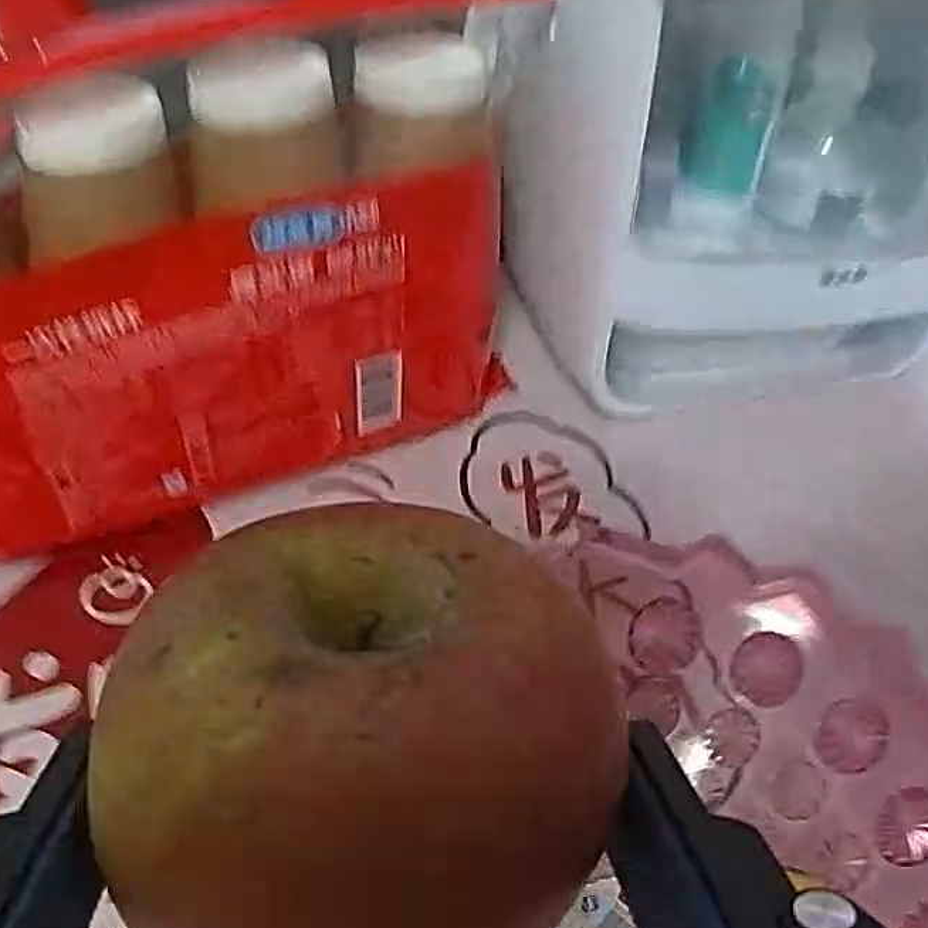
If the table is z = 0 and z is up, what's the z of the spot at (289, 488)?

Its height is 0 millimetres.

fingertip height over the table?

The drop is 194 millimetres.

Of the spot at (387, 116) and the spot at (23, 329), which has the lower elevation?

It's the spot at (23, 329).

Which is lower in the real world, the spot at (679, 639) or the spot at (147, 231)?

It's the spot at (679, 639).

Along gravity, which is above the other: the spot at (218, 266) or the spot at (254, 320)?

The spot at (218, 266) is higher.

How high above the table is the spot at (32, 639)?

Its height is 0 millimetres.

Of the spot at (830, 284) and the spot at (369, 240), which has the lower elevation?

The spot at (830, 284) is lower.

